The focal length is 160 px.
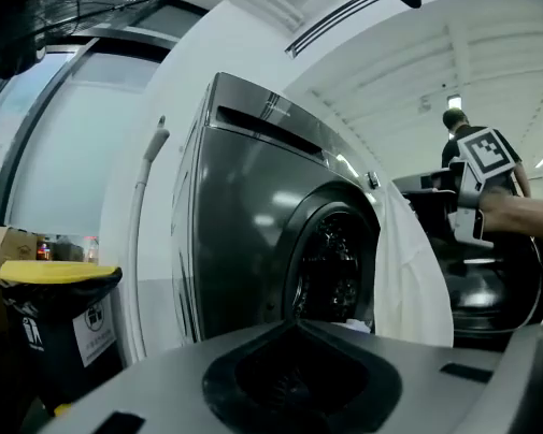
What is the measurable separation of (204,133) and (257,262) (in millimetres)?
159

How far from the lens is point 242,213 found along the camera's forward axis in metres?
0.178

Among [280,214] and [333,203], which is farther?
[333,203]

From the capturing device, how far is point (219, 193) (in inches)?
6.67

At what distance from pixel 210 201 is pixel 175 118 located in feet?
3.705

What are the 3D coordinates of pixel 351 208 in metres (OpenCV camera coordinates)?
(0.186, -0.022, 0.353)

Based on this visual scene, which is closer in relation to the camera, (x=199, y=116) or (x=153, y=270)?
(x=199, y=116)

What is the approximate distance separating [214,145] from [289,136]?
129 millimetres

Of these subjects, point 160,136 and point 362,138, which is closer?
point 160,136

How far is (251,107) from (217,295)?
0.249m

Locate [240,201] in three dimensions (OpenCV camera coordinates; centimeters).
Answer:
(-3.4, -1.7, 17.9)

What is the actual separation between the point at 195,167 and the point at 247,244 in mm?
101

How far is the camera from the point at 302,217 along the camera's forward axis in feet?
0.786

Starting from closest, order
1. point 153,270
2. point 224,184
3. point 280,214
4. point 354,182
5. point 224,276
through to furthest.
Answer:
point 224,276
point 224,184
point 280,214
point 354,182
point 153,270

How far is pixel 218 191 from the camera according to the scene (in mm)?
169

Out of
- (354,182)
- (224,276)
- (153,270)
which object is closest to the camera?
(224,276)

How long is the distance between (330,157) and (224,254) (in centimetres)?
26.7

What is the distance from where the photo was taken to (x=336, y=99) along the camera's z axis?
79.90 inches

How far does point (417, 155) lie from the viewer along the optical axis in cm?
284.9

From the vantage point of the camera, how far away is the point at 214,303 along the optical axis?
0.466 feet

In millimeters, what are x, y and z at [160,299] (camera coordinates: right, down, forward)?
(-425, 292, 511)

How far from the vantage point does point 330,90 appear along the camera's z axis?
190.0cm

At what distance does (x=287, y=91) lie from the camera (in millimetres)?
1728
